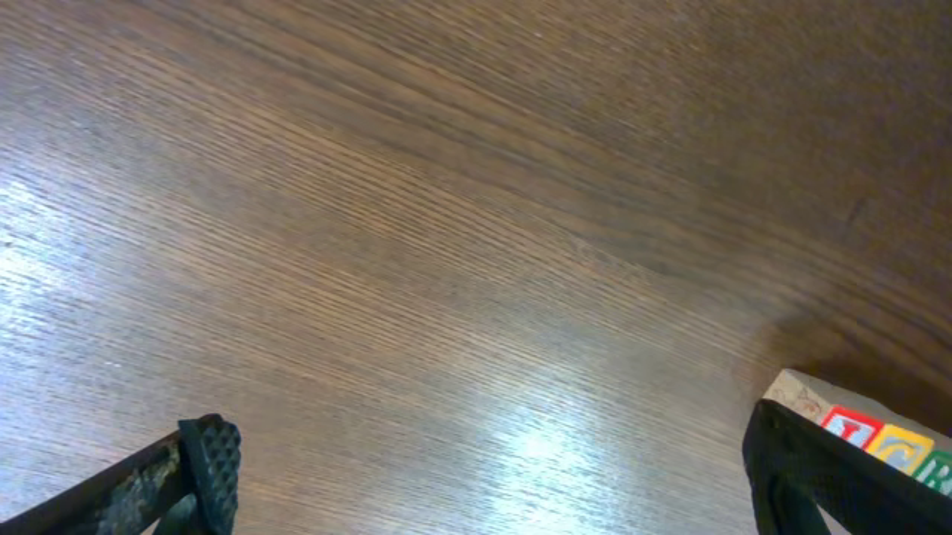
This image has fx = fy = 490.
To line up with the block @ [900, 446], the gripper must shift right.
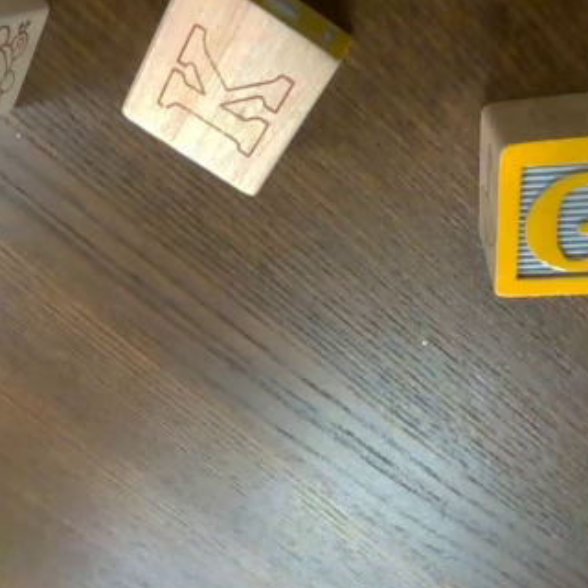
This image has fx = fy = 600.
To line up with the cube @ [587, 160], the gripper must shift right.
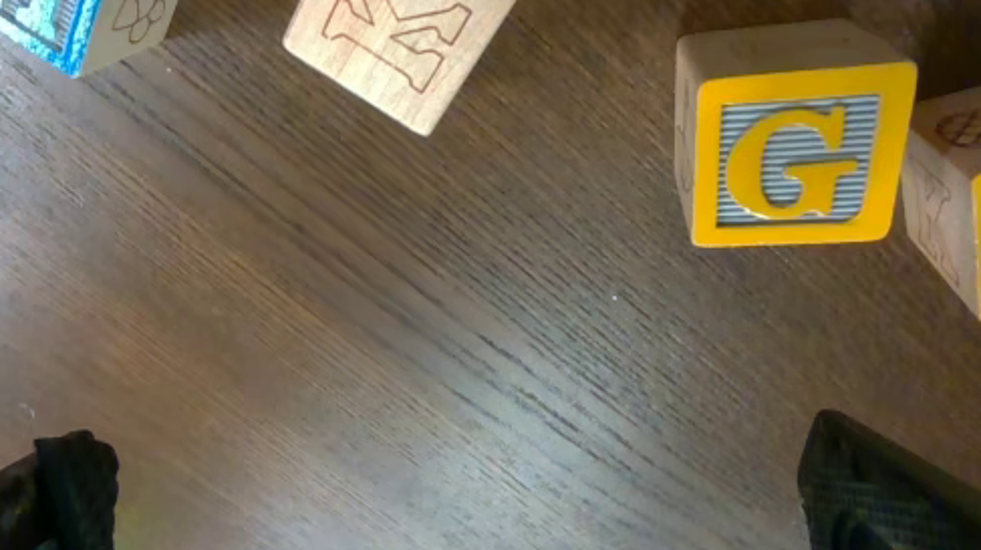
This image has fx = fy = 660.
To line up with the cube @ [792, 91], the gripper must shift right.
